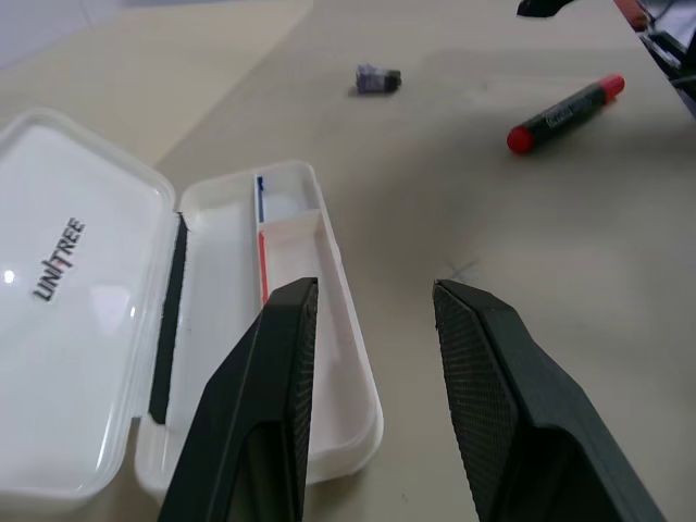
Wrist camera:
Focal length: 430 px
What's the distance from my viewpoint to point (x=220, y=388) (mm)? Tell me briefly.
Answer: The depth of point (x=220, y=388) is 65 mm.
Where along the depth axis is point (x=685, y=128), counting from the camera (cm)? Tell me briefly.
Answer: Relative to the camera, point (x=685, y=128) sits at a depth of 26.8 cm.
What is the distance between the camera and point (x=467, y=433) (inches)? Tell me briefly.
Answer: The range from the camera to point (x=467, y=433) is 3.1 in.
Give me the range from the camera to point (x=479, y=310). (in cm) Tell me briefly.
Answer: Seen from the camera, point (x=479, y=310) lies at a depth of 7.7 cm.
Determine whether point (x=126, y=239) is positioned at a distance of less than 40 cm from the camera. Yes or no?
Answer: Yes.
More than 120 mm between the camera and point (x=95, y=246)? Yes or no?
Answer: Yes.
